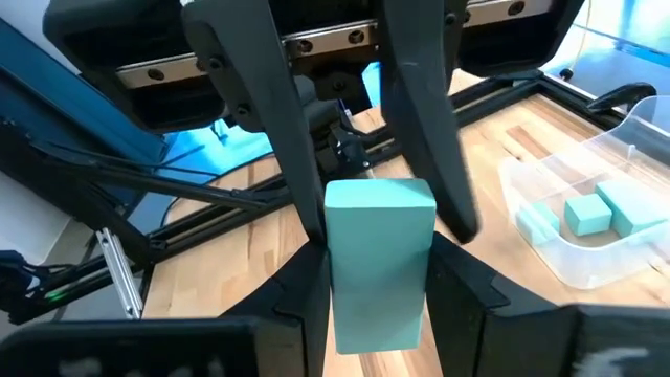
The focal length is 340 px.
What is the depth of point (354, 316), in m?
0.11
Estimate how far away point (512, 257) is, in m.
0.38
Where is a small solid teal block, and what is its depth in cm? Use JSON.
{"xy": [587, 209], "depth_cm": 34.1}
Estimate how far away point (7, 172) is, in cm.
41.7
